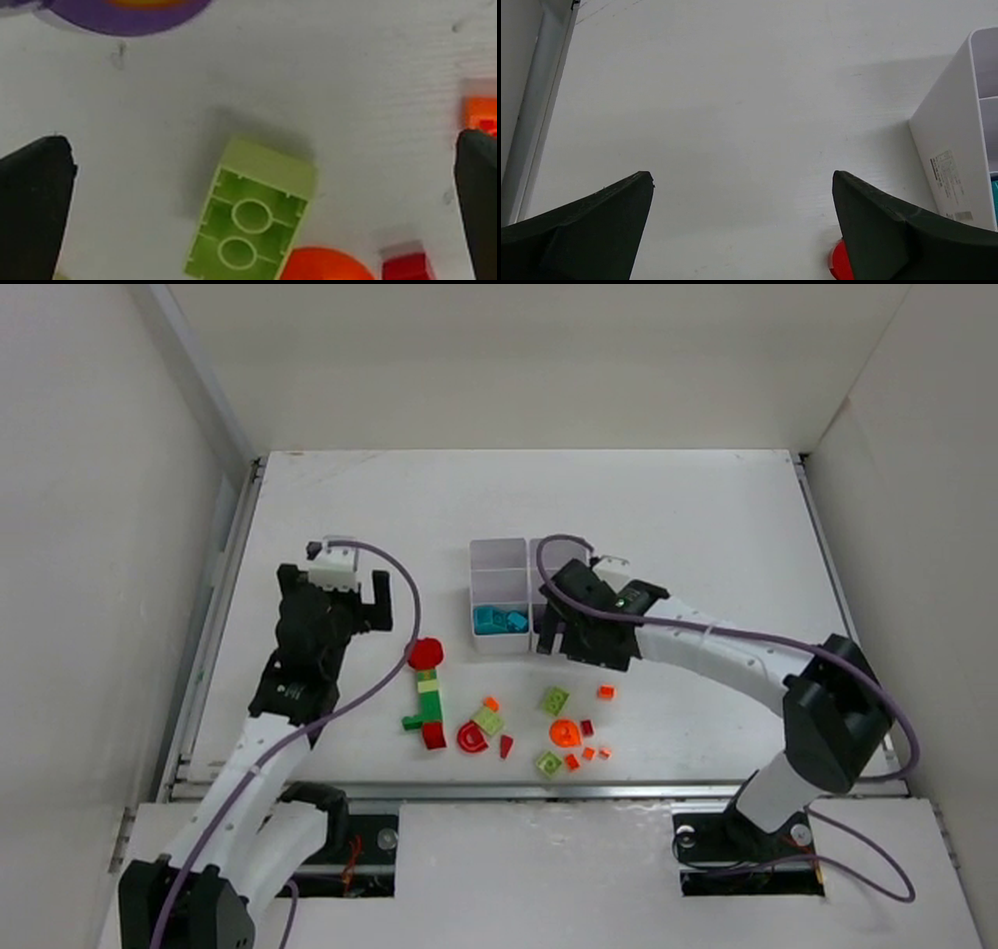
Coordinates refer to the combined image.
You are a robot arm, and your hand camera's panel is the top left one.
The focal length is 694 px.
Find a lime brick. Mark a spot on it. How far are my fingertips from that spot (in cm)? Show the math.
Where the fingertips would meet: pixel (263, 146), depth ≈ 14.9 cm
Lime brick: pixel (249, 220), depth ≈ 22.4 cm
Ahead = object depth - fingertip depth = 22.4 - 14.9 = 7.5 cm
Right of the fingertips ≈ -0.7 cm
Down from the fingertips ≈ 3.4 cm
Straight-line distance = sqrt(ahead^2 + right^2 + down^2) = sqrt(7.5^2 + (-0.7)^2 + 3.4^2) = 8.3 cm
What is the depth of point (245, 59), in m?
0.225
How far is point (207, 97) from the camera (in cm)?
23.2
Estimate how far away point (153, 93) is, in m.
0.235
